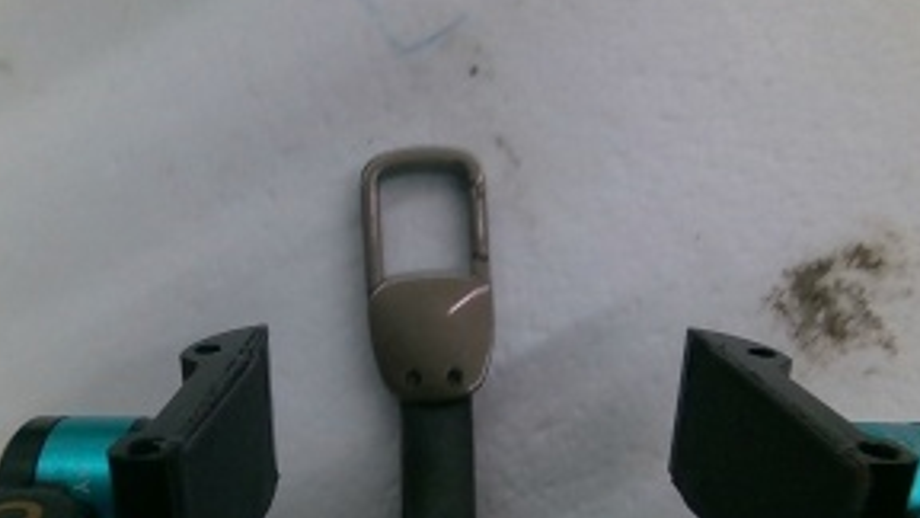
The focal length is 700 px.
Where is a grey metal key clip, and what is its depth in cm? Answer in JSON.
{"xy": [429, 308], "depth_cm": 11.6}
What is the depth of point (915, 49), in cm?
12.5
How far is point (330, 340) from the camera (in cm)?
12.5
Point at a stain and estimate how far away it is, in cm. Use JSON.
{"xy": [828, 292], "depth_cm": 12.4}
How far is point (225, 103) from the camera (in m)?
0.13
